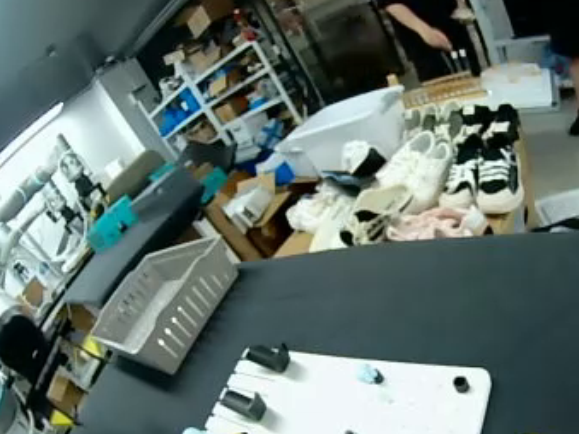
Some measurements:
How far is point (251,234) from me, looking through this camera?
Point (251,234) has a depth from the camera of 196.3 centimeters.
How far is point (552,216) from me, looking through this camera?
Point (552,216) has a depth from the camera of 124.6 centimeters.
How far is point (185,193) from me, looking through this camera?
Point (185,193) has a depth from the camera of 160.1 centimeters.
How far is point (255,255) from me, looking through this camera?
Point (255,255) has a depth from the camera of 176.9 centimeters.
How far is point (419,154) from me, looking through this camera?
Point (419,154) has a depth from the camera of 97.8 centimeters.
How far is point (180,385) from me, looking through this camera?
Point (180,385) has a depth from the camera of 47.6 centimeters.
